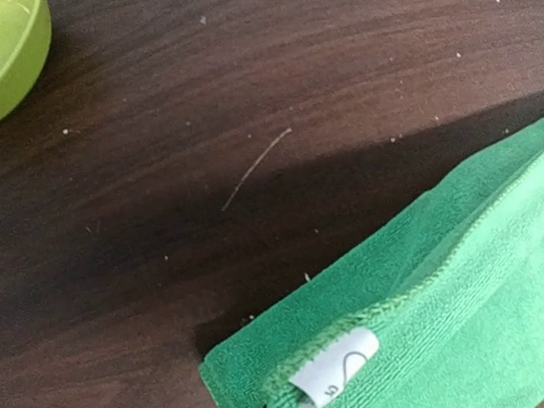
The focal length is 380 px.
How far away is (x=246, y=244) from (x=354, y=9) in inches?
6.14

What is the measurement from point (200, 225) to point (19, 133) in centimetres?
12.2

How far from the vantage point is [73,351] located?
17.1cm

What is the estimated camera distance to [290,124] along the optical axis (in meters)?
0.196

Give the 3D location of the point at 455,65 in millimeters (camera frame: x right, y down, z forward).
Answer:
(116, -90, 211)

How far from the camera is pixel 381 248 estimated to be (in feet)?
0.611

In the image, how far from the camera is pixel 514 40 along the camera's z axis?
0.724 ft

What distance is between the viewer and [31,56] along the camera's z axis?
15.1 cm

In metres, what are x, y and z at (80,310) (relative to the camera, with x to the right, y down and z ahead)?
(-0.101, 0.054, 0.174)

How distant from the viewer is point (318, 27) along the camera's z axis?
20.5 cm

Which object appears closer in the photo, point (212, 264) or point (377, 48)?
point (212, 264)

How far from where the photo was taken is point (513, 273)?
7.61 inches

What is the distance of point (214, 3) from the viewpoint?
20.1 centimetres

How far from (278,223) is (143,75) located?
10.9 cm

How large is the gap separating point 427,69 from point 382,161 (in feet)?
0.230

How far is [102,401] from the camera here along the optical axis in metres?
0.169

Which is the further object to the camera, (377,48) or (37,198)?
(377,48)

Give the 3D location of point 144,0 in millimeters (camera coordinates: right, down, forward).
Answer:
(-77, -124, 198)
